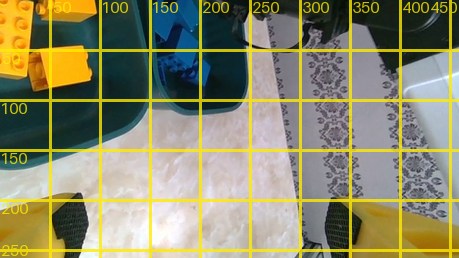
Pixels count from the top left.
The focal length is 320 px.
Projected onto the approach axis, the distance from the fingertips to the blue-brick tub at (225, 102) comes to 289 millimetres.
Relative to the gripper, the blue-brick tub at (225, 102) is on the right.
